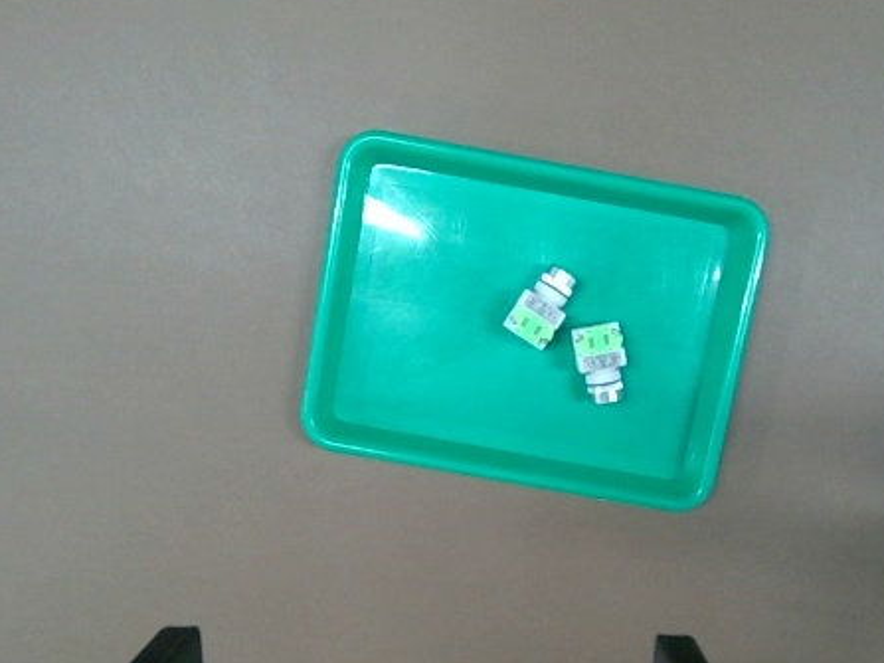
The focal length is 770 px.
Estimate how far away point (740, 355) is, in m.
0.609
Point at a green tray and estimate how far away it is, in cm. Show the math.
Pixel: (442, 228)
Edges: (324, 284), (740, 360)
Apparent size = sqrt((740 - 324)^2 + (360 - 284)^2) = 423 px
True size: about 33.6 cm
Distance = focal length * true size / apparent size = 770 * 33.6 / 423 = 61.2 cm
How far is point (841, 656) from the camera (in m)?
0.666
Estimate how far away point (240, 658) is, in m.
0.668
